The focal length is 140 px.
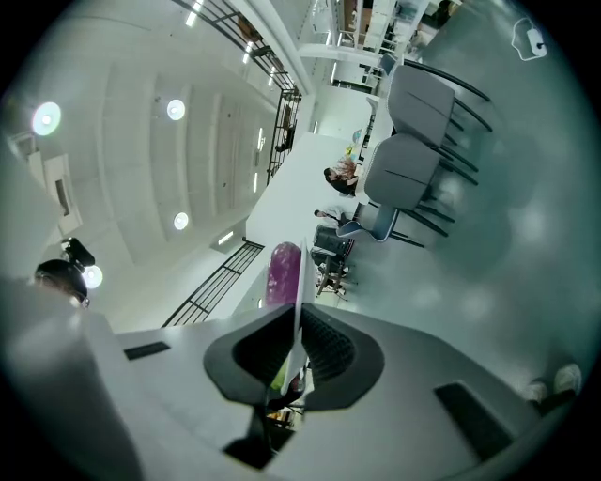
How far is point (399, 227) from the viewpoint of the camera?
5.427 ft

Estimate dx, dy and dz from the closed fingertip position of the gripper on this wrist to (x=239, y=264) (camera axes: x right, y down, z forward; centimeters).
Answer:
(-208.7, 89.4, 468.4)

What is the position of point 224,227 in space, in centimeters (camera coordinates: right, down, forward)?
(-359.7, -49.0, 644.8)

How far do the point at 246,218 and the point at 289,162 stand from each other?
187.71 inches

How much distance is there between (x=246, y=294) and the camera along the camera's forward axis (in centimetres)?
374.5

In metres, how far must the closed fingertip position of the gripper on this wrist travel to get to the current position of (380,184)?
0.843

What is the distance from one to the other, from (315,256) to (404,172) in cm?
387.6

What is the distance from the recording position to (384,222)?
120.8cm

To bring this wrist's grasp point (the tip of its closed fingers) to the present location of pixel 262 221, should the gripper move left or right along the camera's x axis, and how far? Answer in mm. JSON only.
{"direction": "left", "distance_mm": 1326}

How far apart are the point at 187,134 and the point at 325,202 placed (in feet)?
18.297

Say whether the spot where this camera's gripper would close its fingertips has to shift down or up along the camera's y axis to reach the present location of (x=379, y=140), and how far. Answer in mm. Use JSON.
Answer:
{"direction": "up", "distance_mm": 773}

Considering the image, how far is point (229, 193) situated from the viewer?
7.178 m

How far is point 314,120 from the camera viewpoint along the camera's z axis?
500.1 cm

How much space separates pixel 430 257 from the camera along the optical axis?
0.992m

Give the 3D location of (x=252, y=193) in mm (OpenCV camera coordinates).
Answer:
(-3106, -2986, 8965)

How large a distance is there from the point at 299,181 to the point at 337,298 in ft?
11.110

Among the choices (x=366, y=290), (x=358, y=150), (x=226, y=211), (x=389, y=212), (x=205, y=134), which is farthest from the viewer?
(x=226, y=211)

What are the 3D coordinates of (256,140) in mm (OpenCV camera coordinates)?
(-2424, -5636, 7093)

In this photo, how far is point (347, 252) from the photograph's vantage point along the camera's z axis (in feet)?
12.825

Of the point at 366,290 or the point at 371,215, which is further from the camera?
the point at 371,215

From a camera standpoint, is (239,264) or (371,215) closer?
(371,215)

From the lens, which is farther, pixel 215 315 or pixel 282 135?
pixel 282 135

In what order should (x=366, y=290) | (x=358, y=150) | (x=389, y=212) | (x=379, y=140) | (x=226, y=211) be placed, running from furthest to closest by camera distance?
1. (x=226, y=211)
2. (x=366, y=290)
3. (x=358, y=150)
4. (x=389, y=212)
5. (x=379, y=140)

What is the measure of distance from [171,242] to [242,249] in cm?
306.2

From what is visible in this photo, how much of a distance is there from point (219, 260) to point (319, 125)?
685.3 cm

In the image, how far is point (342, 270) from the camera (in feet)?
11.667

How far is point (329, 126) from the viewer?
507.2cm
